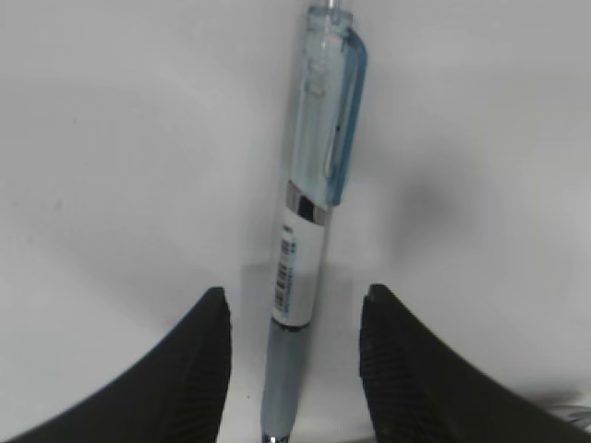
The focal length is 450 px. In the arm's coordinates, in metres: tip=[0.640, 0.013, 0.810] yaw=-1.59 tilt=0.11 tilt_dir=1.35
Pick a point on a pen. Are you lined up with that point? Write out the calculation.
Pen: pixel (309, 212)
Going straight down, the gripper lands at: (294, 286)
Error right in the picture ≈ 0.004 m
Error up in the picture ≈ 0.022 m
Picture right, in the arm's axes = (cos(yaw), sin(yaw)) = (cos(-1.59), sin(-1.59)) = (-0.019, -1.000)
Picture up, in the arm's axes = (-sin(yaw), cos(yaw)) = (1.000, -0.019)
Move = error right * picture right + error up * picture up = 0.004 * (-0.019, -1.000) + 0.022 * (1.000, -0.019) = (0.022, -0.004) m
Target = tip + move = (0.640, 0.013) + (0.022, -0.004) = (0.662, 0.009) m
Length of the move = sqrt(0.022^2 + (-0.004)^2) = 0.022 m
Lined up (within 0.02 m)? 0.022 >= 0.02, so no
